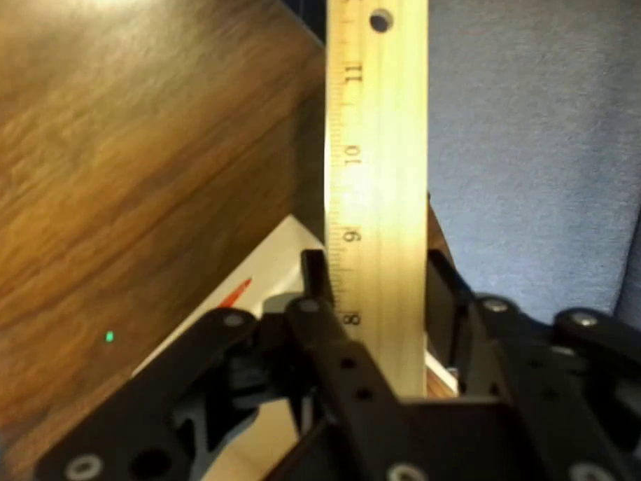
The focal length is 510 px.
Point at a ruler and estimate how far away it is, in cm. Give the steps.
Position in the image: (376, 26)
Endpoints: (325, 186), (426, 187)
Span in the image = √((426 - 325)² + (187 - 186)²) = 101 px
Physical span ≈ 3.1 cm
Distance = focal length · physical span / span in the image = 510 · 3.1 / 101 = 15.7 cm
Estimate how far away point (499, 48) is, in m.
0.954
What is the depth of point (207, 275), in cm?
29.6
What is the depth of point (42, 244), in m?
0.274
